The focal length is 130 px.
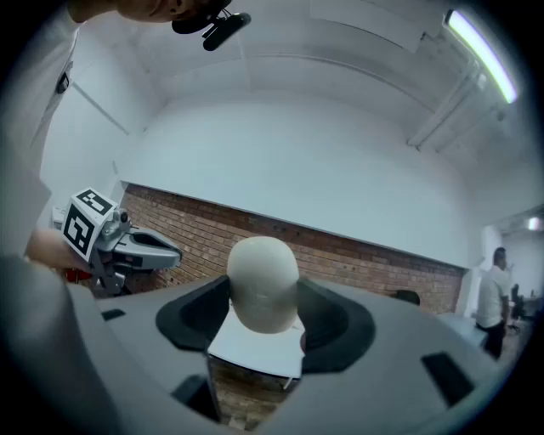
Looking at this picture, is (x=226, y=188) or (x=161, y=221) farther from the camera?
(x=161, y=221)

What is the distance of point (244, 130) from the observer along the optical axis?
110.9cm

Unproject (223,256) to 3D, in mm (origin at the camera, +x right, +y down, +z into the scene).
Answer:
(-371, 331, 1015)

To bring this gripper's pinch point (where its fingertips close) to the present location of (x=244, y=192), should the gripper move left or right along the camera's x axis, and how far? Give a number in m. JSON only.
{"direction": "left", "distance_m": 0.171}

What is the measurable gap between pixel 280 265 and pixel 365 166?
4.354ft

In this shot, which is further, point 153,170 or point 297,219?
point 153,170

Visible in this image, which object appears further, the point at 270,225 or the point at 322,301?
the point at 270,225

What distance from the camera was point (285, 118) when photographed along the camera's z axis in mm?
1117

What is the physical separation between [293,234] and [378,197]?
2.631 ft

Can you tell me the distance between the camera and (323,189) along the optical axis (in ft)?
3.049

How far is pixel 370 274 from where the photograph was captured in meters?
0.871

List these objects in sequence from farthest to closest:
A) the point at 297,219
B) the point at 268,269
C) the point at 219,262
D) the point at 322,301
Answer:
the point at 219,262 → the point at 297,219 → the point at 268,269 → the point at 322,301

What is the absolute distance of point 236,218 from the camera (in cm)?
107.5

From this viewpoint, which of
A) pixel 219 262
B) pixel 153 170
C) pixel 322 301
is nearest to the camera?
pixel 322 301

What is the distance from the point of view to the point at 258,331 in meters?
0.090

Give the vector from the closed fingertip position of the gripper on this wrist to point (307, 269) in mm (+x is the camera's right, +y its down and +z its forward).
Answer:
(317, 364, 833)

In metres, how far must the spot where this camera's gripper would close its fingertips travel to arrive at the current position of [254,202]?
0.855

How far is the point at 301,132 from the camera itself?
1.063 metres

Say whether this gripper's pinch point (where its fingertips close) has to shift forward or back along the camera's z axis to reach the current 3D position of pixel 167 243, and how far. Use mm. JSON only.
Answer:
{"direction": "forward", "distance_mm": 83}

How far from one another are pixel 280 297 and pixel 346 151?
1.331 meters

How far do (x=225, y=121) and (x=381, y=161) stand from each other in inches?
65.20

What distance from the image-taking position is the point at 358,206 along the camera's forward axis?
0.881 metres

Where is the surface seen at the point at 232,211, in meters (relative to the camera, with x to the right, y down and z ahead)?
(-0.306, -0.048, 1.094)

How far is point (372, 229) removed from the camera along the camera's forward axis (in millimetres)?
829

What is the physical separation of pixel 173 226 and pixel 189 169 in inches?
22.85

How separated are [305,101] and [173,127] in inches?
66.53

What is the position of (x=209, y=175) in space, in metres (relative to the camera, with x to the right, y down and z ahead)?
(-0.501, -0.356, 1.026)
